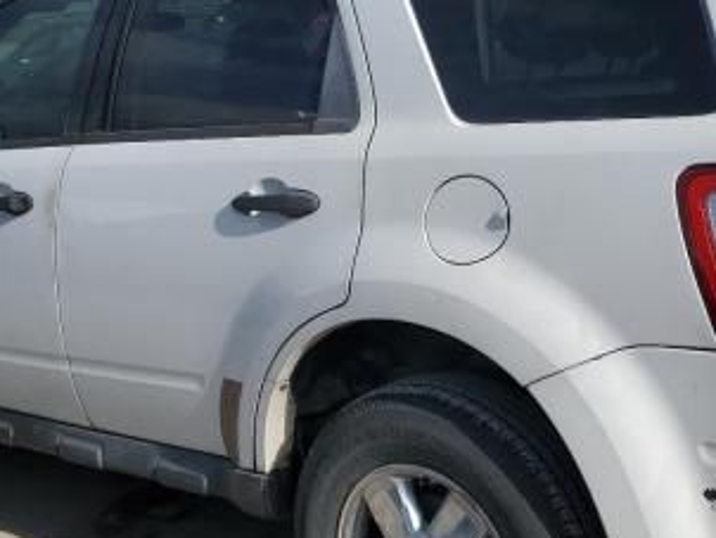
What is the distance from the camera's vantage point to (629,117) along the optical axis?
8.29ft

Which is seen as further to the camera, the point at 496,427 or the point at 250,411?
the point at 250,411

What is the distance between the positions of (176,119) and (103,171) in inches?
10.3

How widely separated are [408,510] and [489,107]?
92cm

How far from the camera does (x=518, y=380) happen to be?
2.62 metres

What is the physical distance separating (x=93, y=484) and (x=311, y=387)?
76.1 inches

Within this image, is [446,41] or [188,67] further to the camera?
[188,67]

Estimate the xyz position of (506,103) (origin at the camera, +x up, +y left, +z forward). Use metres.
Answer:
(0.36, -0.32, 2.73)

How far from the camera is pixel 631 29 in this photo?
257cm

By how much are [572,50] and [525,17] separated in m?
0.16

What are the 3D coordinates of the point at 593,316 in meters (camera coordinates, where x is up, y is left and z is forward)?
(-0.09, -0.47, 2.53)

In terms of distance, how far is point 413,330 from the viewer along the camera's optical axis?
9.59 ft

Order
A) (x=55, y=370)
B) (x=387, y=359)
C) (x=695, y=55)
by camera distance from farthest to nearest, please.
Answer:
(x=55, y=370) > (x=387, y=359) > (x=695, y=55)

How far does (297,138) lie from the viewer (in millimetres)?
3063

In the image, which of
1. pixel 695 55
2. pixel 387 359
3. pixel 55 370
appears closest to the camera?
pixel 695 55

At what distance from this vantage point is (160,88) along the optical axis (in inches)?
137

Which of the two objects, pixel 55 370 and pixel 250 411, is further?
pixel 55 370

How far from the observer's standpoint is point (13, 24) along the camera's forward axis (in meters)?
4.04

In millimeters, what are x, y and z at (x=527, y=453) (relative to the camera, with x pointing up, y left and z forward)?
(-382, -351, 2647)

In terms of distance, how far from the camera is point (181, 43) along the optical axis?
3466 mm

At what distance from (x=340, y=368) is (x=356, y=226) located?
45cm

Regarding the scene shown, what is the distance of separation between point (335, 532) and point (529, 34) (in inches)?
48.9

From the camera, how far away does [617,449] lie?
8.22ft
